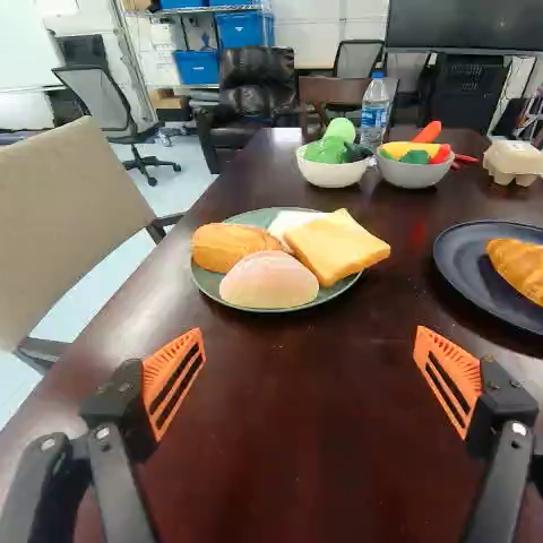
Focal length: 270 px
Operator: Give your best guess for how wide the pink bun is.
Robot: 6.8 cm
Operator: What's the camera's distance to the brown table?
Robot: 22.1 cm
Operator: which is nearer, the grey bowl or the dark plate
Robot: the dark plate
